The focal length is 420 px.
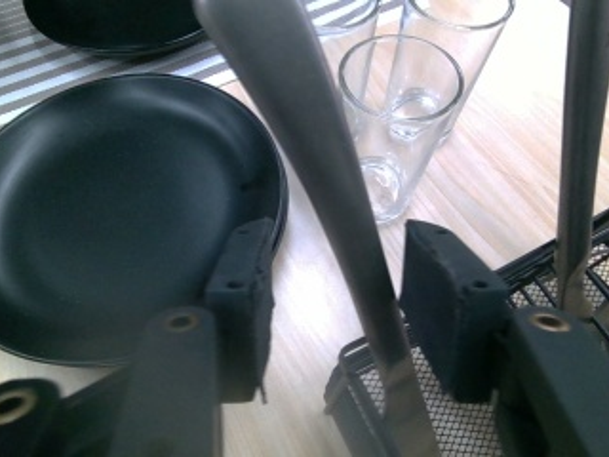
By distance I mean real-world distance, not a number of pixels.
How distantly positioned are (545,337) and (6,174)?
327 mm

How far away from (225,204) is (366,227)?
0.688ft

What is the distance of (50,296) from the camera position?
0.244 meters

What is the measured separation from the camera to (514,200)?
0.986ft

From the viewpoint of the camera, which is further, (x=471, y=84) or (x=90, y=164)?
(x=90, y=164)

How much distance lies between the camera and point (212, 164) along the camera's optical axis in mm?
292

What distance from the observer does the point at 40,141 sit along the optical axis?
29.3 cm

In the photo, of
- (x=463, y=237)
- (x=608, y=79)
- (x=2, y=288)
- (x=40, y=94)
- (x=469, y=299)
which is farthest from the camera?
(x=40, y=94)

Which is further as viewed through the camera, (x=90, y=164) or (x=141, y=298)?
(x=90, y=164)

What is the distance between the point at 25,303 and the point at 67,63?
0.774 feet

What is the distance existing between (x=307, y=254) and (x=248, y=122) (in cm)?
10.0

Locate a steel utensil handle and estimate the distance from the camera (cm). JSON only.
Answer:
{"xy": [318, 179], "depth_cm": 7.0}

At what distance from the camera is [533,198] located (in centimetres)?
30.1

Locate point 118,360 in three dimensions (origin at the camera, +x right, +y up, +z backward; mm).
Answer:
(-95, -67, -209)

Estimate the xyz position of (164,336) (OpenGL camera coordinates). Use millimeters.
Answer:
(-23, -18, -67)

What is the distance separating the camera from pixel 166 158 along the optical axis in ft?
0.972

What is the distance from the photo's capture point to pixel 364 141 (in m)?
0.213

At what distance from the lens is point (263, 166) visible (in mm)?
275
